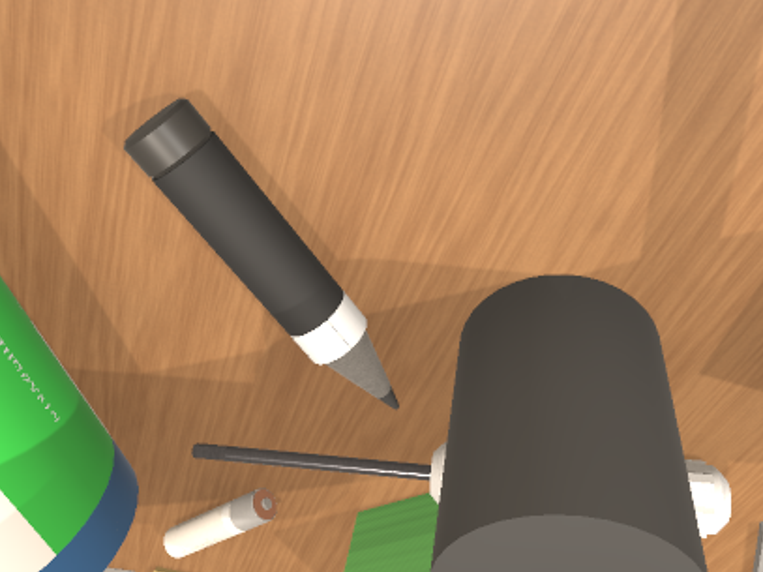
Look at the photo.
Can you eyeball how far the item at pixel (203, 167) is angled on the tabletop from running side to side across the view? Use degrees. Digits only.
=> 56
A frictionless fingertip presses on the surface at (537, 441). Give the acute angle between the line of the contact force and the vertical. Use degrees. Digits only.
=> 90
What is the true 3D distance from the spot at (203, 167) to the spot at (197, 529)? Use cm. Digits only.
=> 13.7
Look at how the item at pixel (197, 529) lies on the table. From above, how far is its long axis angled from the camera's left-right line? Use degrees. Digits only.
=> 40
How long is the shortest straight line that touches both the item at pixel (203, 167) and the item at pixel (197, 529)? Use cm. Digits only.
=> 6.5
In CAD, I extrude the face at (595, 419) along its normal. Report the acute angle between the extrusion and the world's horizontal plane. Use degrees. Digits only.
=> 0
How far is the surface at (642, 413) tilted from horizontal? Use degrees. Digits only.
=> 90
